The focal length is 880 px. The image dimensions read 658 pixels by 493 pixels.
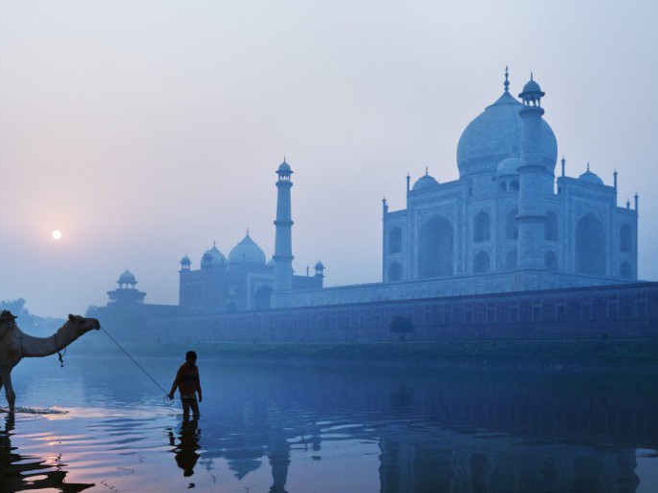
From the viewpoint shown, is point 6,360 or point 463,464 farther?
point 6,360

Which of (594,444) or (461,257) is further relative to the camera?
(461,257)

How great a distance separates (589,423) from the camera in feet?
44.2

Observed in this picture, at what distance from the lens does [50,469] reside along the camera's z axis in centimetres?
791

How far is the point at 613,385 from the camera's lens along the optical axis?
83.3ft

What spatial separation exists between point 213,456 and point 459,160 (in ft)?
205

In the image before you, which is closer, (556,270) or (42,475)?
(42,475)

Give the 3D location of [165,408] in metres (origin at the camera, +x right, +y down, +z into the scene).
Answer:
(-2.86, 2.85, 15.25)

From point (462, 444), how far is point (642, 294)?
3714 cm

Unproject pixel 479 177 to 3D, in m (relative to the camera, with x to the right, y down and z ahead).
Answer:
(11.32, -5.22, 66.82)

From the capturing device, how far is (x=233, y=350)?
6438 centimetres

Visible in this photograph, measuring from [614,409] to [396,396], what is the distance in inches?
190

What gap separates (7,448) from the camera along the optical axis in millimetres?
9251

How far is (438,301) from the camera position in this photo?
183ft

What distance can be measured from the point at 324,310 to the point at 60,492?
190 feet

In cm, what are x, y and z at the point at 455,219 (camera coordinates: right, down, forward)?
(966, -208, 6765)

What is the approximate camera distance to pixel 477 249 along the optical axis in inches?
2588

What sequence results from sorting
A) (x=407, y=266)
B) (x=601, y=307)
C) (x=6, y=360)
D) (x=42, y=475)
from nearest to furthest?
(x=42, y=475) < (x=6, y=360) < (x=601, y=307) < (x=407, y=266)

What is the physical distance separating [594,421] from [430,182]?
59908mm

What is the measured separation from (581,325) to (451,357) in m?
7.08

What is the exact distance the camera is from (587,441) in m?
11.1

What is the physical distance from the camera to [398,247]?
7362 cm

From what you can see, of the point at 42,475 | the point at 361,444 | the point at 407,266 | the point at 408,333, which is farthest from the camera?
the point at 407,266
